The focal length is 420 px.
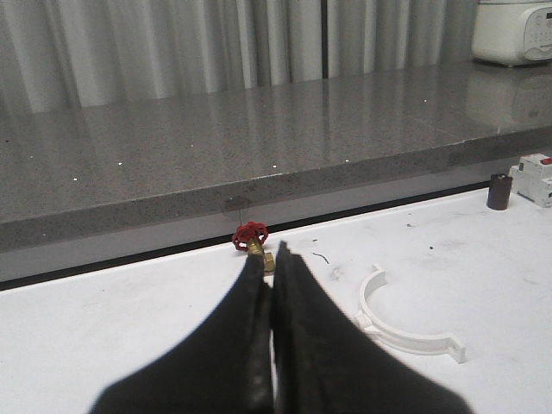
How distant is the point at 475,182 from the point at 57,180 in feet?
2.228

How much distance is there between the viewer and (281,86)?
3.965 feet

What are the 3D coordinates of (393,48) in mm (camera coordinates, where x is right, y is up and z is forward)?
(372, 443, 1354)

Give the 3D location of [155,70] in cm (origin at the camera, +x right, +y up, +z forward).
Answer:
(-32.6, 31.7, 114.5)

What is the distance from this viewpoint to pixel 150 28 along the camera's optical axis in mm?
1096

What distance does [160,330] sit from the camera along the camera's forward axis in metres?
0.477

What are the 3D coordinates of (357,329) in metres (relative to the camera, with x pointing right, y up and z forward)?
(0.016, -0.027, 0.082)

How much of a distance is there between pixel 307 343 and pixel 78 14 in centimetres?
116.4

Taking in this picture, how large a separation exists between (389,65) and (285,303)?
1.396 meters

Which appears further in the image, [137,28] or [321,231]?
[137,28]

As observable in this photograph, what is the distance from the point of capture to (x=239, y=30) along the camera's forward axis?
118.2cm

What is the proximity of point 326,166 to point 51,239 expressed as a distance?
0.391 m

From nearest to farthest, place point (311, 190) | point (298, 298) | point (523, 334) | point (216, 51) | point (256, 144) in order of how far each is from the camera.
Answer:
point (298, 298)
point (523, 334)
point (311, 190)
point (256, 144)
point (216, 51)

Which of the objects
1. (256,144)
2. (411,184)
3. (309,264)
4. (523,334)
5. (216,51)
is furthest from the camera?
(216,51)

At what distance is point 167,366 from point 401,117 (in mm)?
820

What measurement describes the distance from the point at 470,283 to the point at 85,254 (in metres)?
0.504

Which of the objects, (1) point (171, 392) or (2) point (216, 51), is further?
(2) point (216, 51)

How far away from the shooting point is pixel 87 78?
1100 millimetres

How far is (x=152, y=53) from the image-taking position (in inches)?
44.26

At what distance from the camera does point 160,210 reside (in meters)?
0.588

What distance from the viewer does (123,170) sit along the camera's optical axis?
67.5cm

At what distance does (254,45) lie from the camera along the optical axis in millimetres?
1221

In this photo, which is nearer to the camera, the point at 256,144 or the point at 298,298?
the point at 298,298
